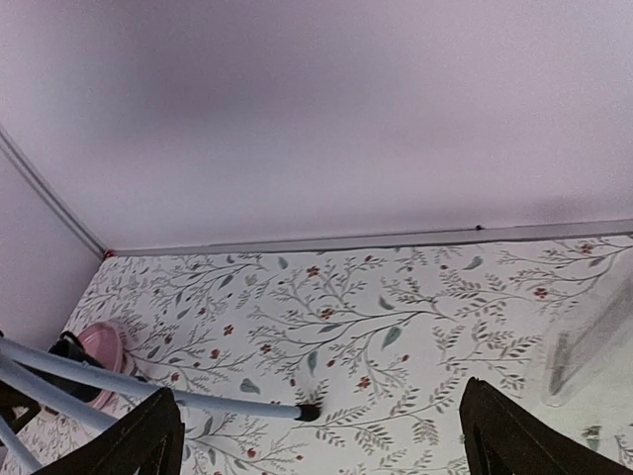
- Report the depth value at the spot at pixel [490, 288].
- 13.8 inches or so.
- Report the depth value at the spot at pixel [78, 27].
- 12.7 inches or so.
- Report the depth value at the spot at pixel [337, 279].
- 17.5 inches or so.
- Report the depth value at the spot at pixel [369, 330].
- 14.8 inches or so.
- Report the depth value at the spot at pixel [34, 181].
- 24.1 inches or so.
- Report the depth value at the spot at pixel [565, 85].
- 10.0 inches or so.
